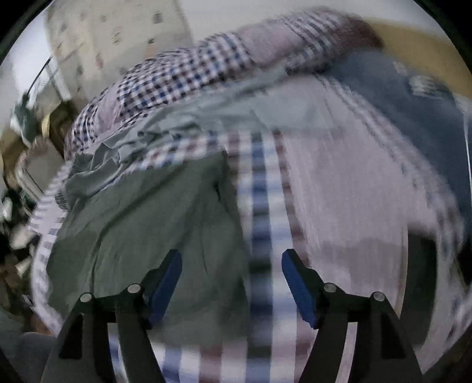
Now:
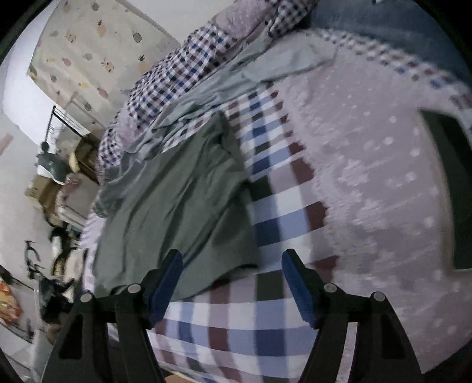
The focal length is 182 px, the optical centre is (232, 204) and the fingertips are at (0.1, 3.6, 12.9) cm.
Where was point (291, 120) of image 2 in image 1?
[294, 192]
